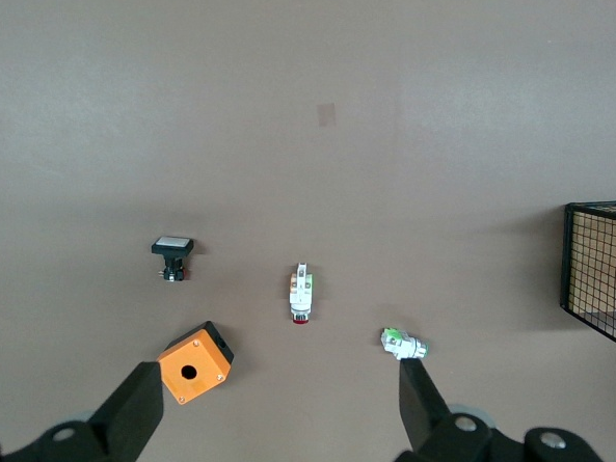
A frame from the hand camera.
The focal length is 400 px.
The remaining forward travel before the fingers are even with the orange box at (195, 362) is 358 mm.
The off-center distance of the orange box from the gripper centerline is 141 mm left.
